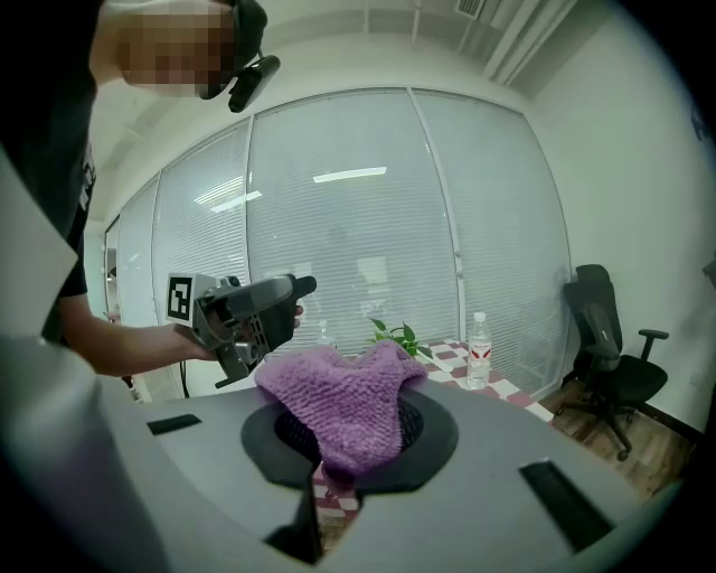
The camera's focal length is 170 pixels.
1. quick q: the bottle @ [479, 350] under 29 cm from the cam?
no
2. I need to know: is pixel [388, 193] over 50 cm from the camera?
yes
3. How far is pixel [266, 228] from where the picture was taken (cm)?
83.2
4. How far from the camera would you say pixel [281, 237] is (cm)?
83.1
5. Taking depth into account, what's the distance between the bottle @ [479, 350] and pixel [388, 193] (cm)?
78.5
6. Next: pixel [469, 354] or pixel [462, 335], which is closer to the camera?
pixel [469, 354]
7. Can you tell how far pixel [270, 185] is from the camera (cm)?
81.9
